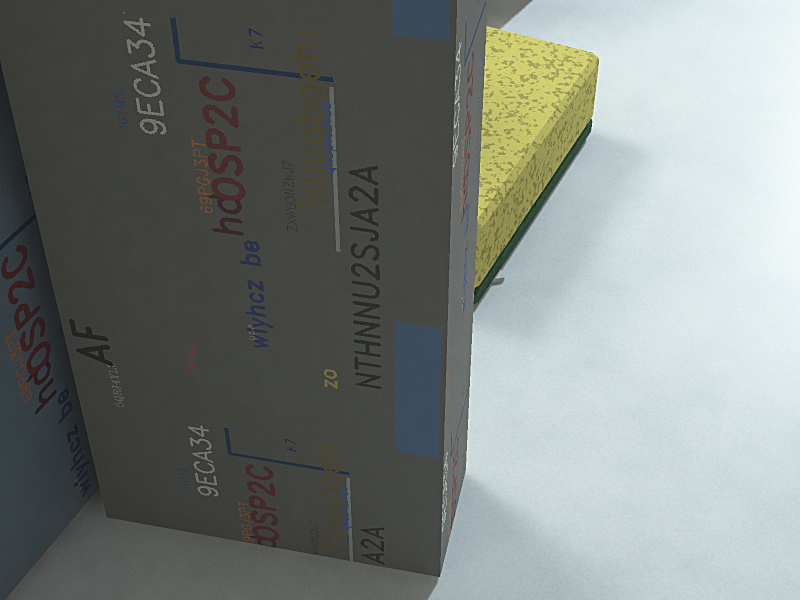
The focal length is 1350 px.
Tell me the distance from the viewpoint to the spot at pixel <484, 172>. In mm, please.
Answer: 423 millimeters from the camera.
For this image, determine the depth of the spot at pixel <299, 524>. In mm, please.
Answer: Looks like 348 millimeters.
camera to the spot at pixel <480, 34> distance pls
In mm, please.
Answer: 274 millimeters from the camera.
